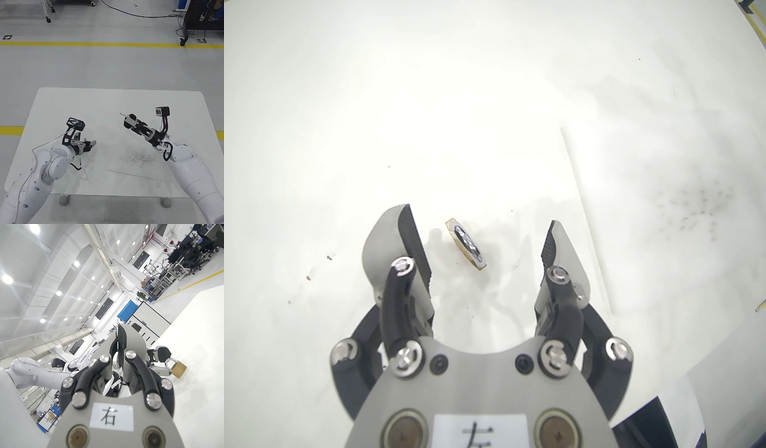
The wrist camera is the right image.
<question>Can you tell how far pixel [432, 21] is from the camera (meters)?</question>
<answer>Looks like 0.201 m.</answer>
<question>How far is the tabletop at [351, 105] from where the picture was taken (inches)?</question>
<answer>Its depth is about 7.2 in.</answer>
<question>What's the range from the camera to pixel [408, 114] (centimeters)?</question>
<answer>Pixel [408, 114] sits about 18.8 cm away.</answer>
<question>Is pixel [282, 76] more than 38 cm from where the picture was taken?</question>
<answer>no</answer>
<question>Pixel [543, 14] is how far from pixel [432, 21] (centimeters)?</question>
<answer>roughly 13.0 cm</answer>
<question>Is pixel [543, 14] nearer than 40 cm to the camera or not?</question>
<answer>yes</answer>
